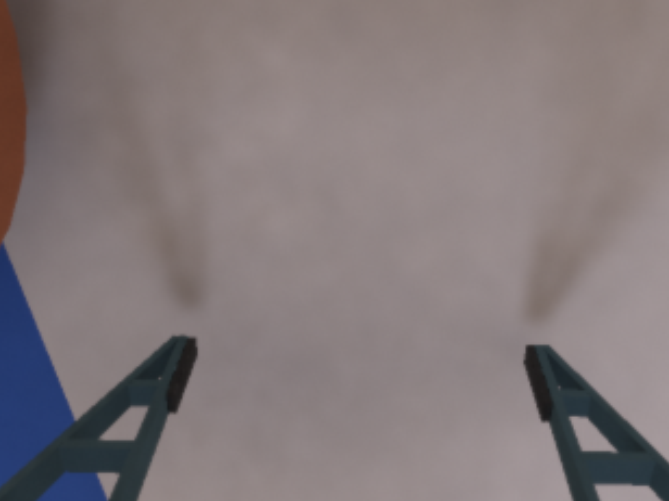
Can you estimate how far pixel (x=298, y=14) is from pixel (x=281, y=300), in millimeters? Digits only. 66
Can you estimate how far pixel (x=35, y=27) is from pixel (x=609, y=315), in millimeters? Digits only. 138
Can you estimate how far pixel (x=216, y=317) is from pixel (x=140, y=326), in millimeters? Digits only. 19
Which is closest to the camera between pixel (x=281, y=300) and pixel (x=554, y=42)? pixel (x=554, y=42)
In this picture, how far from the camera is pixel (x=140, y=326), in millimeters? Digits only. 169
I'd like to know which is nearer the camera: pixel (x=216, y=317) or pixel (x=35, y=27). pixel (x=35, y=27)
